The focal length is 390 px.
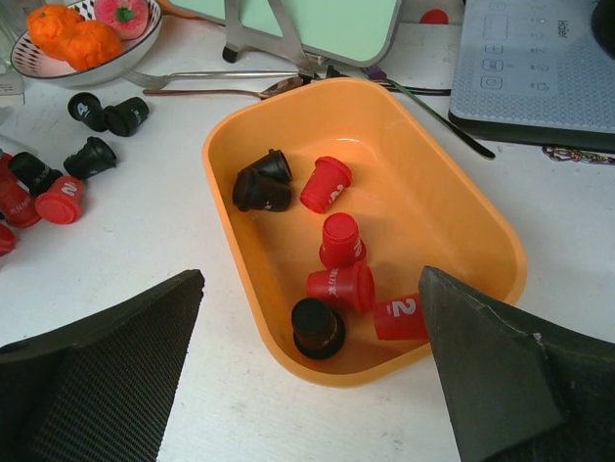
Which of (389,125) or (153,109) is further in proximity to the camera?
(153,109)

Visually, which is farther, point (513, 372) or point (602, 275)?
point (602, 275)

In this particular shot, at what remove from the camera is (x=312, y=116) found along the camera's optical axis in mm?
357

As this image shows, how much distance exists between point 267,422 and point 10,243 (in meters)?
0.299

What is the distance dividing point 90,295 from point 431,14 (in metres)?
0.523

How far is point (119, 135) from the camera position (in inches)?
16.99

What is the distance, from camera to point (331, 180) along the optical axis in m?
0.320

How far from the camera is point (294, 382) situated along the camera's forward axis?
0.853 feet

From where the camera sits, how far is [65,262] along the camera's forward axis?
0.347 m

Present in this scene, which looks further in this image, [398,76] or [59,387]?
[398,76]

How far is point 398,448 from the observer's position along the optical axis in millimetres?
230

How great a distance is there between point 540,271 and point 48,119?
56.2 cm

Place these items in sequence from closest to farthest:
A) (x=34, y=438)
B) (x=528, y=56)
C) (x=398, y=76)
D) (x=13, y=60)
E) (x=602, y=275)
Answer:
(x=34, y=438), (x=602, y=275), (x=528, y=56), (x=398, y=76), (x=13, y=60)

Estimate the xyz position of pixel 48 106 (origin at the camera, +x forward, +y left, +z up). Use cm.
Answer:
(49.7, 33.7, 16.2)

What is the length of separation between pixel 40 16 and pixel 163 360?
583 millimetres

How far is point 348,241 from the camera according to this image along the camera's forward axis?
269 millimetres

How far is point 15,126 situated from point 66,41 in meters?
0.125

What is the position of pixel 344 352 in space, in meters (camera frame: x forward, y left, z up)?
(0.263, -0.025, -0.084)

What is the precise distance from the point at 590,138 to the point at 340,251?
21.8 cm

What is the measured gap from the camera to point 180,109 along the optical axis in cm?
45.2

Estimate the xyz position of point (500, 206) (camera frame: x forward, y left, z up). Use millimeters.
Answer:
(319, -162, 21)

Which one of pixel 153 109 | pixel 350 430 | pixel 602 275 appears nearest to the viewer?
pixel 350 430

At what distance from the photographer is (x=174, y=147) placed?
1.361 feet
